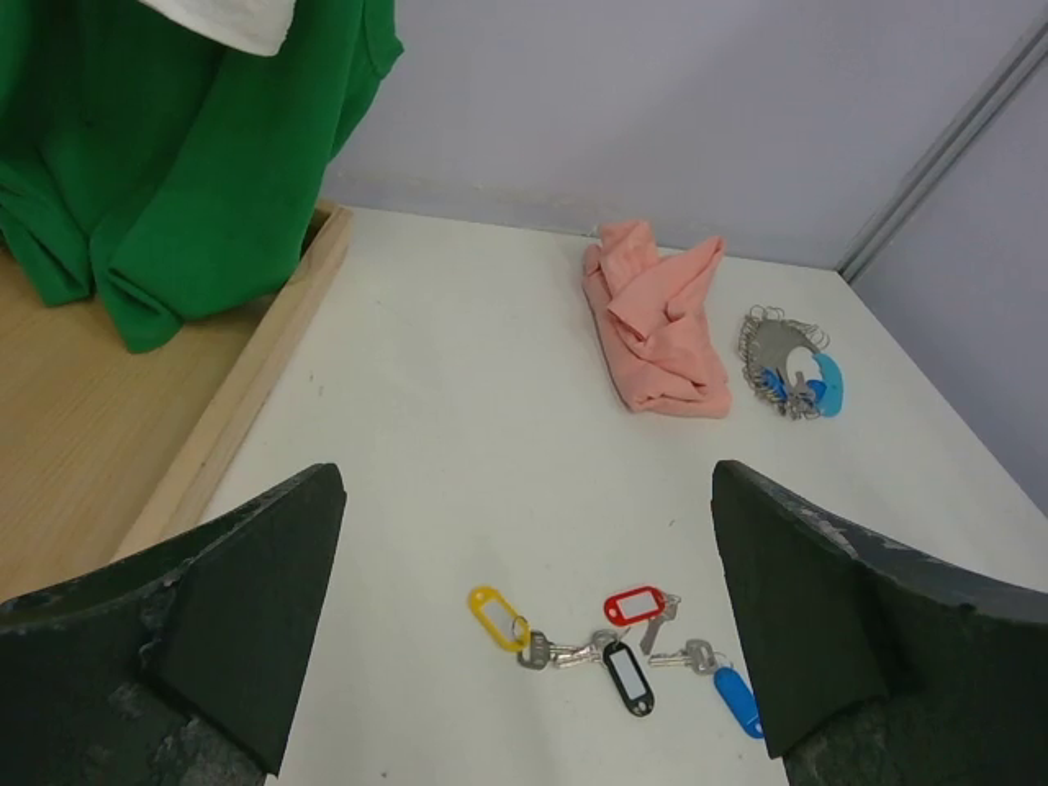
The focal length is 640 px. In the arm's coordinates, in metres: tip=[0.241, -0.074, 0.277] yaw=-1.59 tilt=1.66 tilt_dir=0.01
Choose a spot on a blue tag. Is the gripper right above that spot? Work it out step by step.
Blue tag: pixel (732, 688)
Where the gripper would land: (364, 775)
Error right in the image ~ 0.236 m
Error up in the image ~ 0.069 m
Image right, in the arm's axes = (cos(yaw), sin(yaw)) = (cos(-1.59), sin(-1.59)) = (-0.019, -1.000)
Image up, in the arm's axes = (-sin(yaw), cos(yaw)) = (1.000, -0.019)
Move = error right * image right + error up * image up = 0.236 * (-0.019, -1.000) + 0.069 * (1.000, -0.019) = (0.065, -0.237) m
Target = tip + move = (0.241, -0.074) + (0.065, -0.237) = (0.306, -0.311) m
Distance to move = sqrt(0.065**2 + (-0.237)**2) = 0.246 m
Lined up (within 0.02 m)? 0.246 >= 0.02, so no
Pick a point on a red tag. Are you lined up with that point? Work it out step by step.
Red tag: pixel (631, 606)
Where the gripper would land: (364, 775)
Error right in the image ~ 0.167 m
Error up in the image ~ 0.117 m
Image right, in the arm's axes = (cos(yaw), sin(yaw)) = (cos(-1.59), sin(-1.59)) = (-0.019, -1.000)
Image up, in the arm's axes = (-sin(yaw), cos(yaw)) = (1.000, -0.019)
Move = error right * image right + error up * image up = 0.167 * (-0.019, -1.000) + 0.117 * (1.000, -0.019) = (0.114, -0.169) m
Target = tip + move = (0.241, -0.074) + (0.114, -0.169) = (0.355, -0.243) m
Distance to move = sqrt(0.114**2 + (-0.169)**2) = 0.204 m
Lined up (within 0.02 m)? 0.204 >= 0.02, so no
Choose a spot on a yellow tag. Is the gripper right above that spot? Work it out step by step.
Yellow tag: pixel (511, 631)
Where the gripper would land: (364, 775)
Error right in the image ~ 0.078 m
Error up in the image ~ 0.088 m
Image right, in the arm's axes = (cos(yaw), sin(yaw)) = (cos(-1.59), sin(-1.59)) = (-0.019, -1.000)
Image up, in the arm's axes = (-sin(yaw), cos(yaw)) = (1.000, -0.019)
Move = error right * image right + error up * image up = 0.078 * (-0.019, -1.000) + 0.088 * (1.000, -0.019) = (0.087, -0.080) m
Target = tip + move = (0.241, -0.074) + (0.087, -0.080) = (0.328, -0.154) m
Distance to move = sqrt(0.087**2 + (-0.080)**2) = 0.118 m
Lined up (within 0.02 m)? 0.118 >= 0.02, so no
